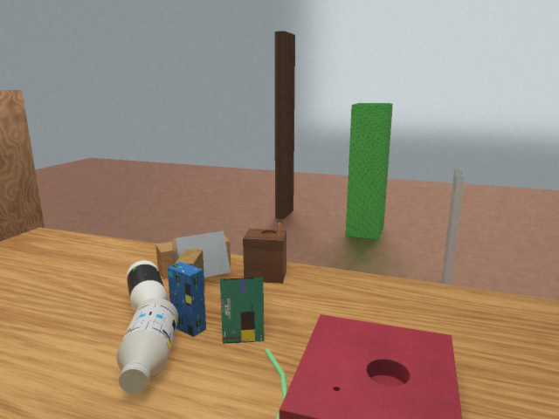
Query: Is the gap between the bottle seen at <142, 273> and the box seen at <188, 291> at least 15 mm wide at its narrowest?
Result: no
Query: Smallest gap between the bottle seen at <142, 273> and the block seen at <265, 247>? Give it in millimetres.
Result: 136
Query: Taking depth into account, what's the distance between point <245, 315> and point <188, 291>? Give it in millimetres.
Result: 82
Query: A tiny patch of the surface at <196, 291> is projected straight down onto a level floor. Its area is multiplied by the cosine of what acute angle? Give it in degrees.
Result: 90
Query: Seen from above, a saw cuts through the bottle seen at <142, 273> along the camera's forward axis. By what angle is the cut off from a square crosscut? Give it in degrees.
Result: 67
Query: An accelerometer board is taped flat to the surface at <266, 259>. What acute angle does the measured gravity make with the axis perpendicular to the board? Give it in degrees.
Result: 90
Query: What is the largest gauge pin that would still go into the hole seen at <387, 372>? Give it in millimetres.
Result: 43
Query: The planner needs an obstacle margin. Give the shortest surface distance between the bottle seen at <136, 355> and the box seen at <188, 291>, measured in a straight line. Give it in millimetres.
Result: 6
